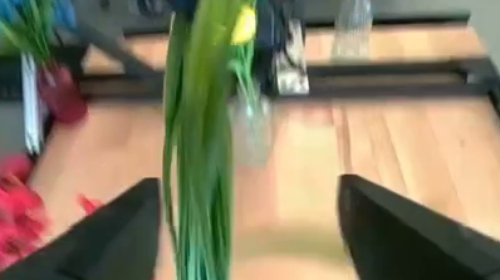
How far away along the pointing direction is the green stem at <212, 156> from the gripper fingertips? In inches, please. Tell me briefly. -> Roughly 1.0 inches.
How far is the green stem at <212, 156> laterally from where the fingertips are? In inches, please. Tell me briefly. -> Looks like 0.3 inches left.
